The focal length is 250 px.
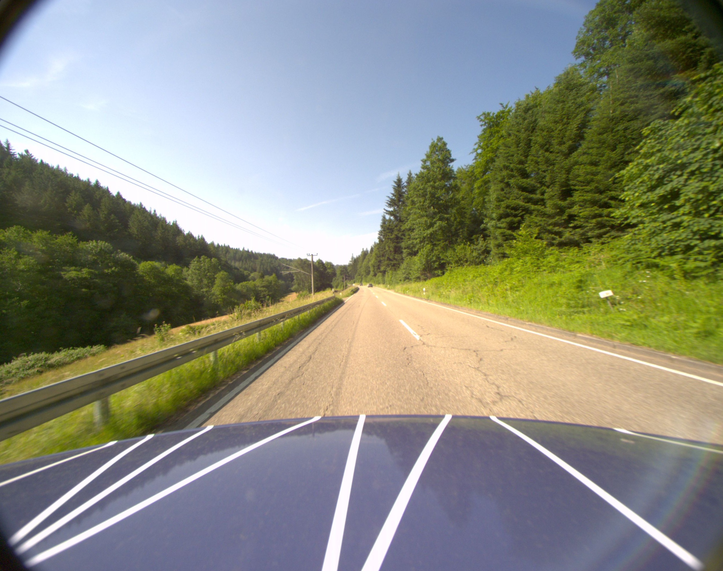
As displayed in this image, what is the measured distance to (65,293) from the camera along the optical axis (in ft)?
152

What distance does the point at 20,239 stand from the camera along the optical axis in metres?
47.8

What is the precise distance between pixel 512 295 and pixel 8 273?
76.6 m

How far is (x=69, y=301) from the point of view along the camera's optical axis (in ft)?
157

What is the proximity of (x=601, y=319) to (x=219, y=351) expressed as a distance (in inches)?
349

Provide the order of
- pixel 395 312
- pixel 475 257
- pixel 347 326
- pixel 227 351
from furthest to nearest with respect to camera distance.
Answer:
1. pixel 475 257
2. pixel 395 312
3. pixel 347 326
4. pixel 227 351

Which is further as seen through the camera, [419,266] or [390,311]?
[419,266]

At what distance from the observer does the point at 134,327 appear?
55.9m

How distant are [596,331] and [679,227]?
4212 mm

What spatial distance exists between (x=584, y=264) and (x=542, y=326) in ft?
18.4

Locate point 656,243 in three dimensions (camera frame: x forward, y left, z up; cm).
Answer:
(731, -846, 130)

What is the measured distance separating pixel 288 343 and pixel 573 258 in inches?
479

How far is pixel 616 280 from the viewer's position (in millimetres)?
8381

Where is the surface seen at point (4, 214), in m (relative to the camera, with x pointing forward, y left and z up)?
(77.26, 109.12, 22.50)

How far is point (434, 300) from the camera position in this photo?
20540 mm

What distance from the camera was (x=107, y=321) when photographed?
1979 inches

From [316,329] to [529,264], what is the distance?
12440 millimetres

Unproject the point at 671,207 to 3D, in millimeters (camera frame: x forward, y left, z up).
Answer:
(7284, -8846, 2314)

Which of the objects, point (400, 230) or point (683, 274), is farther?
point (400, 230)

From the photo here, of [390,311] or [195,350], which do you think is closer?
[195,350]

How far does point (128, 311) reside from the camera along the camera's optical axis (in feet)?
182

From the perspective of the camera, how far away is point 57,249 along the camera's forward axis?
51.5 meters

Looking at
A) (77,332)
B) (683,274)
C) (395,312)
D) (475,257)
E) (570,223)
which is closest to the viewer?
(683,274)
